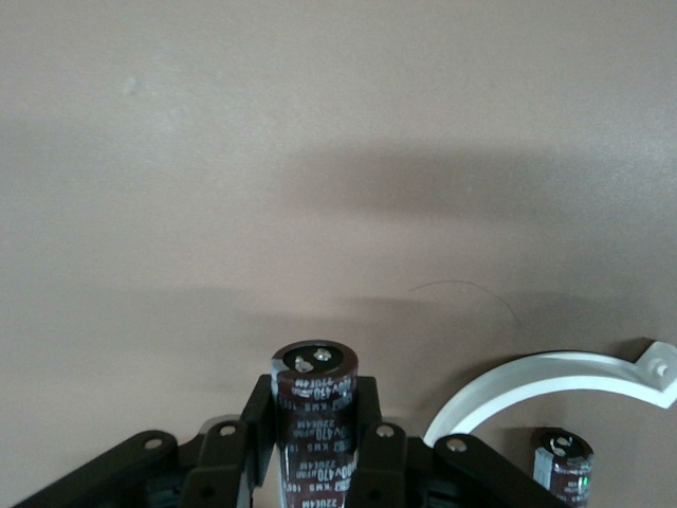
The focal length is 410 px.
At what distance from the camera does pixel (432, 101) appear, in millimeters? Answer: Pixel (432, 101) sits 197 millimeters from the camera.
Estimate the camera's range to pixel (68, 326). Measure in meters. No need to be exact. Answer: Along the camera's viewing axis, pixel (68, 326) is 0.24 meters out.
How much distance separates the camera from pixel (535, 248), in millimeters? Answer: From where the picture was taken, pixel (535, 248) is about 210 millimeters away.
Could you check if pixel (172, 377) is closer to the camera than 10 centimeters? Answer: No.
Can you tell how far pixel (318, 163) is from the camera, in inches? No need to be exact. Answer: The camera is separated from pixel (318, 163) by 8 inches.
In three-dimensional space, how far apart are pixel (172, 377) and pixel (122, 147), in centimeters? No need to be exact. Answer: Taking depth into account, pixel (172, 377) and pixel (122, 147) are 13 centimeters apart.
